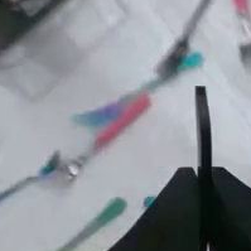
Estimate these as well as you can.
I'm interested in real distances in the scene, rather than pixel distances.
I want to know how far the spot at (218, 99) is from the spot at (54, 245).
291 mm
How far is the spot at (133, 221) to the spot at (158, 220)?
448 mm
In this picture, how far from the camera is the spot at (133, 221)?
510 mm
